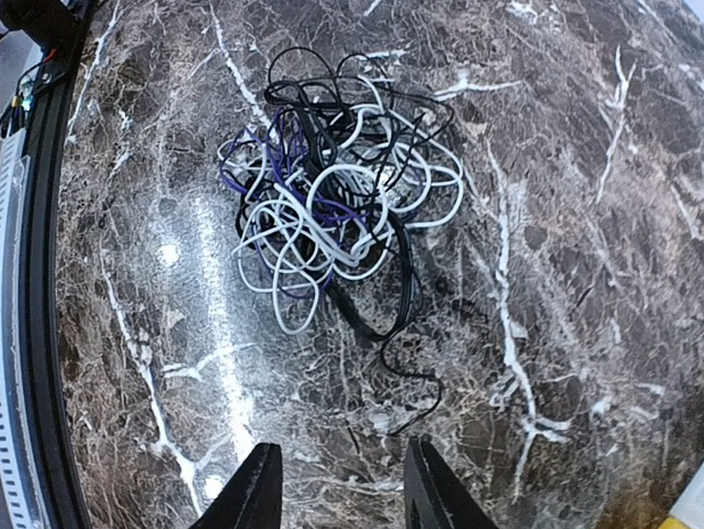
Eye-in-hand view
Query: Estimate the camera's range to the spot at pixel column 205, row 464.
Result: 217 mm
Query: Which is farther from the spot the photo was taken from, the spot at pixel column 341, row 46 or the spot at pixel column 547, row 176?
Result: the spot at pixel column 341, row 46
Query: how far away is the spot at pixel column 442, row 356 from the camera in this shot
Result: 217 mm
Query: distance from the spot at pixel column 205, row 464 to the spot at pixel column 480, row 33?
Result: 381 mm
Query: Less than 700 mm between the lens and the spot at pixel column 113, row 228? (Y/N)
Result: Y
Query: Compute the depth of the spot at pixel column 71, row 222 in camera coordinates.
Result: 281 mm
